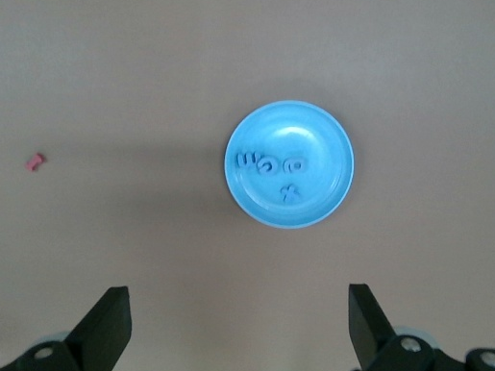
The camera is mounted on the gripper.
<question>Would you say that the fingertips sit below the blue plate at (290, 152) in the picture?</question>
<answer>Yes.</answer>
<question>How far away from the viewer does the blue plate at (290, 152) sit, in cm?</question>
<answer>Approx. 58.9 centimeters.</answer>
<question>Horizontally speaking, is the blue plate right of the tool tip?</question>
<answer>Yes.</answer>
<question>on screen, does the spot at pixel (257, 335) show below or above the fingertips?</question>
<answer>Below.</answer>
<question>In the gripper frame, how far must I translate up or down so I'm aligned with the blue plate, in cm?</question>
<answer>Up 1.6 centimeters.</answer>
